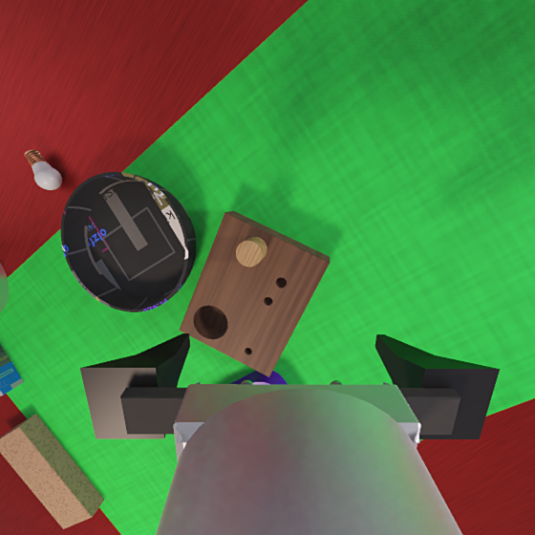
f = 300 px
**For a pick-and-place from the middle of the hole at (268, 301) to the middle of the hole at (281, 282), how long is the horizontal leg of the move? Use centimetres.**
2 centimeters

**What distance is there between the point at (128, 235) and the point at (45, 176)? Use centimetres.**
8 centimeters

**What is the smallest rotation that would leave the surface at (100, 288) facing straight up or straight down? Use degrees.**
82 deg

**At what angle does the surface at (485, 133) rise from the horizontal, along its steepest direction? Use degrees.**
0 deg

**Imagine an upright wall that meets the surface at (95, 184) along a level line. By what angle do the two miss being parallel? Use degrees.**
7 deg

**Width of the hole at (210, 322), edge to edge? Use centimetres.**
3 centimeters

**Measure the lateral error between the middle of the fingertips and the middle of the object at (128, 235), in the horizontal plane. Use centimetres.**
15 centimeters

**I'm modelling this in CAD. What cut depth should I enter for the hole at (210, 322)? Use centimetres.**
2 centimeters

